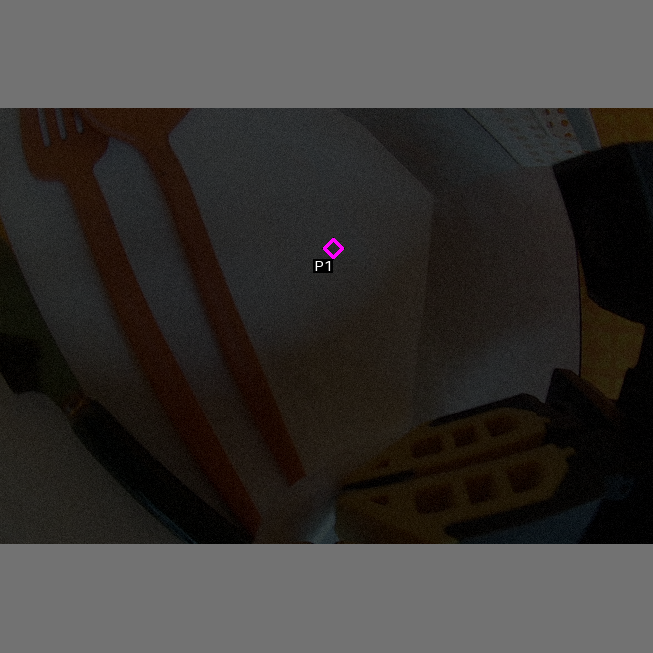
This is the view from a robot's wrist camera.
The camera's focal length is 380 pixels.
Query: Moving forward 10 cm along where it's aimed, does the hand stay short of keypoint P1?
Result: No
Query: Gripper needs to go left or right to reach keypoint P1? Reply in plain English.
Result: In the photo, keypoint P1 is found to the right of the gripper.
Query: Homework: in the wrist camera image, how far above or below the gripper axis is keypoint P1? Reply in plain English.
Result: To line the gripper up with keypoint P1 in its own frame, it must move 6.1 cm up.
